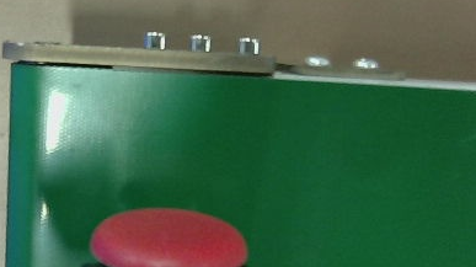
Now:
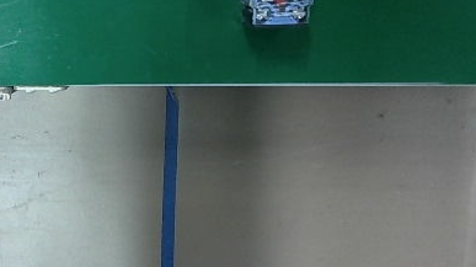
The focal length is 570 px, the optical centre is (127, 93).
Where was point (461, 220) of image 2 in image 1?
out of view
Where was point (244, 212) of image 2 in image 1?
out of view
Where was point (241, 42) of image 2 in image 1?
out of view
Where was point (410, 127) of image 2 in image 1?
out of view
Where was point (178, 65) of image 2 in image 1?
out of view
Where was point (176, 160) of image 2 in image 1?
out of view
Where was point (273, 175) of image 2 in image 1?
out of view
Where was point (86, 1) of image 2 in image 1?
out of view
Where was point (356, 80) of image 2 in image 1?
out of view
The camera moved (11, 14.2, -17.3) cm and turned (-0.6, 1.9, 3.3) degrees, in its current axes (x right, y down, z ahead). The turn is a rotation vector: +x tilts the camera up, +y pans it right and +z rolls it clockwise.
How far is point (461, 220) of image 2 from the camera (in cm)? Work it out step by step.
Match in image 1: out of view, so can't triangulate
Depth ≈ 45.1 cm
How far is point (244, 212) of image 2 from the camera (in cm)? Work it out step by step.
Match in image 1: out of view, so can't triangulate
Depth ≈ 44.6 cm
